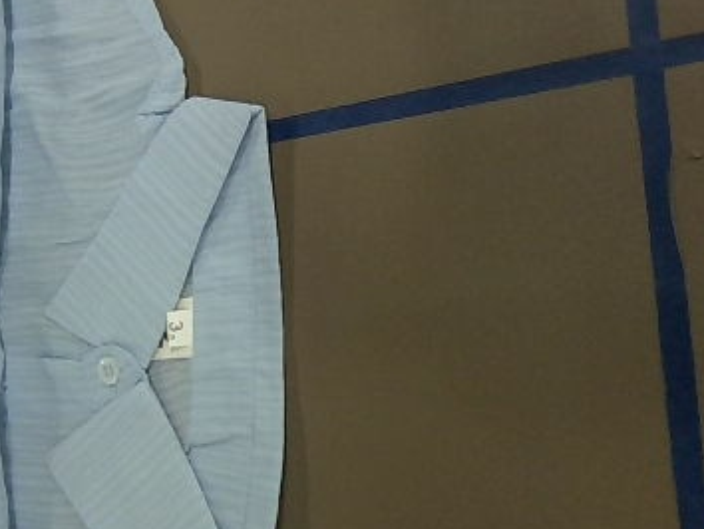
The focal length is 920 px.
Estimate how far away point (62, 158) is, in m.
0.426
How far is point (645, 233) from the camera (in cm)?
31.1
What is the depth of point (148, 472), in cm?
37.8
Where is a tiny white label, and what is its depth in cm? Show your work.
Pixel: (176, 327)
Edges: (175, 307), (175, 358)
Apparent size = 358 − 307 = 51 px
True size ≈ 2.2 cm
Distance = focal length × true size / apparent size = 920 × 2.2 / 51 = 39.7 cm
